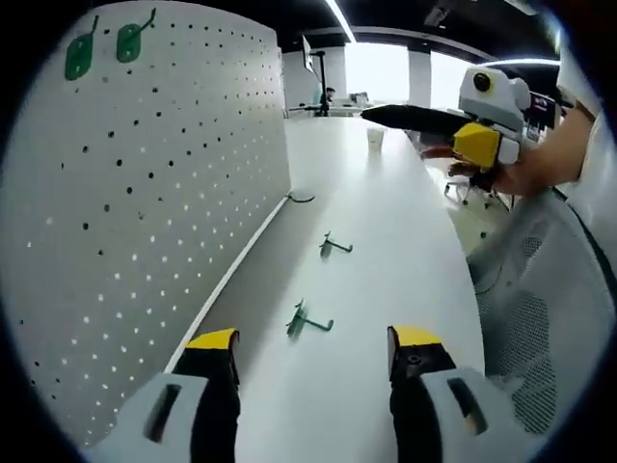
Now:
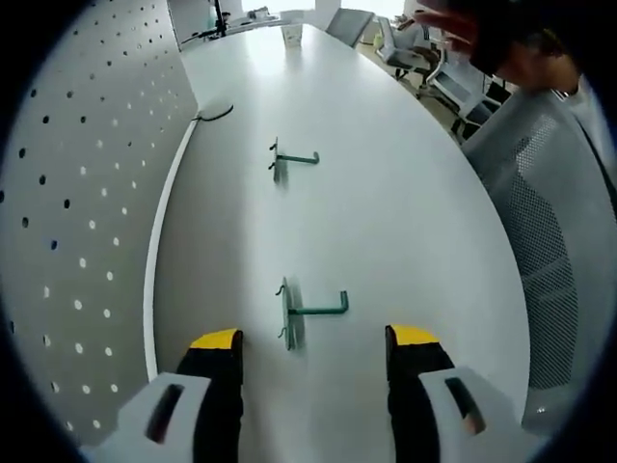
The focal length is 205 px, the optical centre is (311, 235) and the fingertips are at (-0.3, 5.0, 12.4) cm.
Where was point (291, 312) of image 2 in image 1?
[298, 317]
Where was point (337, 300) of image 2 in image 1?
[326, 323]
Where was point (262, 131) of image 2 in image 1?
[328, 220]
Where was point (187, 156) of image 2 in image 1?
[270, 227]
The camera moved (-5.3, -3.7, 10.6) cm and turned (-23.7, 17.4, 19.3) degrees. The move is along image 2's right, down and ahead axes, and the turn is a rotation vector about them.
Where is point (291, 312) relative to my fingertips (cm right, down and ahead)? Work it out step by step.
In image 1: (298, 317)
Lens distortion: small
Corrected for the turn = (298, 317) rotated by (23.7, -17.4, -19.3) degrees = (250, 241)
Shift in y = 241 - 312 = -71 px
Pixels from centre = 241 - 235 = 6 px
Depth = (focal length * move down - pixels from centre * move ahead) / shift = (205 * (-3.7) - 6 * 10.6) / (-71) = (-758.5 - 63.6) / (-71) = -822.1 / (-71) = 11.6 cm
Right of the camera ~ -1.2 cm
Down from the camera ~ 4.6 cm
From the fingertips = (right, down, depth) - fingertips = (-1.2, 4.6, 11.6) - (-0.3, 5.0, 12.4) = (-0.9, -0.4, -0.8) cm
Would the fingertips close on that exact spot? yes
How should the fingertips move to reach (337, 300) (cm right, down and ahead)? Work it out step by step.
In image 1: (326, 323)
Lens distortion: small
Corrected for the turn = (326, 323) rotated by (23.7, -17.4, -19.3) degrees = (277, 236)
Shift in y = 236 - 300 = -64 px
Pixels from centre = 236 - 235 = 1 px
Depth = (focal length * move down - pixels from centre * move ahead) / shift = (205 * (-3.7) - 1 * 10.6) / (-64) = (-758.5 - 10.6) / (-64) = -769.1 / (-64) = 12.0 cm
Right of the camera = (x - centre x) * depth / focal length = (337 - 311) * 12.0 / 205 = 1.5 cm
Down from the camera = (y - centre y) * depth / focal length = (300 - 235) * 12.0 / 205 = 3.8 cm
From the fingertips = (right, down, depth) - fingertips = (1.5, 3.8, 12.0) - (-0.3, 5.0, 12.4) = (1.8, -1.2, -0.4) cm
Would the fingertips close on that exact spot? maybe
